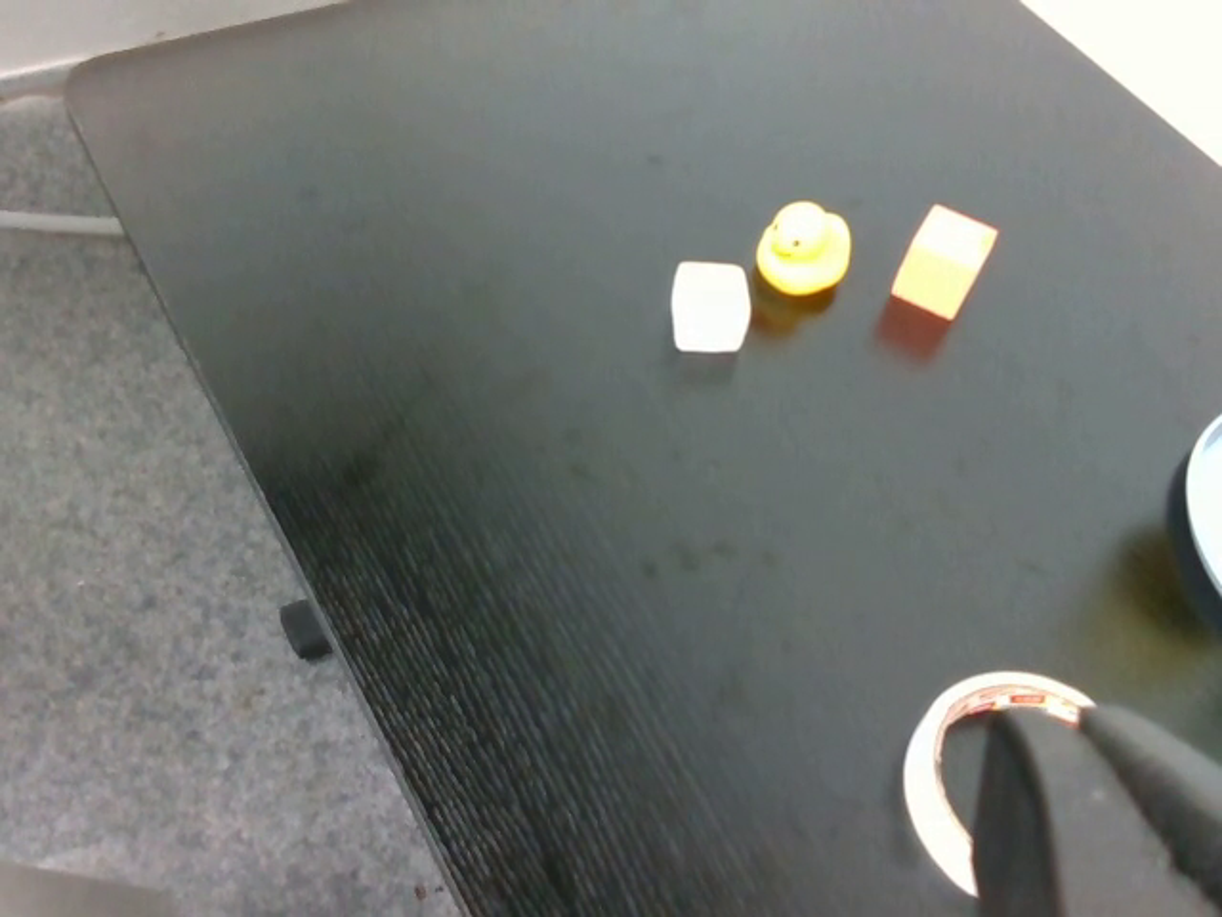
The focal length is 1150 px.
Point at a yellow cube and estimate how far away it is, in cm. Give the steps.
Position in the image: (951, 243)
Opposite edges: (920, 307), (966, 216)
Size in pixels = √((966 - 920)² + (307 - 216)²) = 102 px
Real size ≈ 5.0 cm
Distance from the camera = focal length · real size / size in pixels = 1150 · 5.0 / 102 = 56.4 cm
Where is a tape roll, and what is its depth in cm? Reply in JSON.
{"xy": [990, 692], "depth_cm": 46.4}
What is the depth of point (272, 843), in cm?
106.6
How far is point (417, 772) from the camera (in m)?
0.428
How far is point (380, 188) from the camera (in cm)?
61.1
